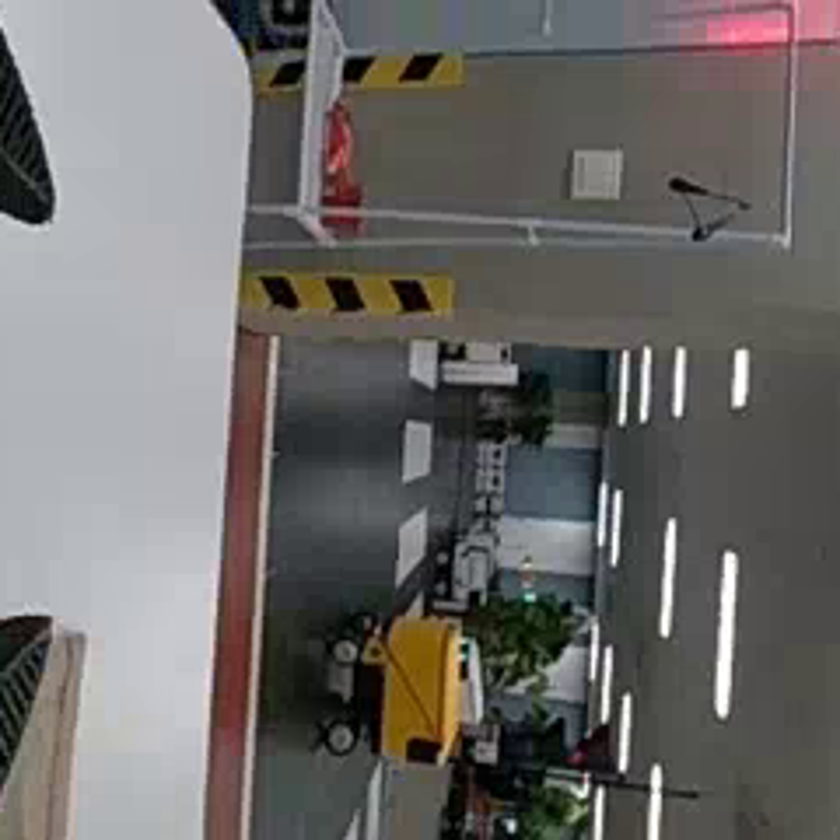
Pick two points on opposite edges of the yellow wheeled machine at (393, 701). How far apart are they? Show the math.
Actual size ≈ 74.2 cm
Edges: (389, 757), (400, 621)
Size in the image = sqrt((400 - 389)^2 + (757 - 621)^2) = 136 px
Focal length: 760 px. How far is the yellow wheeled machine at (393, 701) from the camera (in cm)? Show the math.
Distance from the camera = focal length * actual size / size in the image = 760 * 74.2 / 136 = 414.6 cm
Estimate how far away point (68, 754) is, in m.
0.340
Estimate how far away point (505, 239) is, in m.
1.897
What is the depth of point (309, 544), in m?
4.019
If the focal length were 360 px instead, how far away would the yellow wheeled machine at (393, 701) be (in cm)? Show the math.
Distance from the camera = focal length * actual size / size in the image = 360 * 74.2 / 136 = 196.4 cm
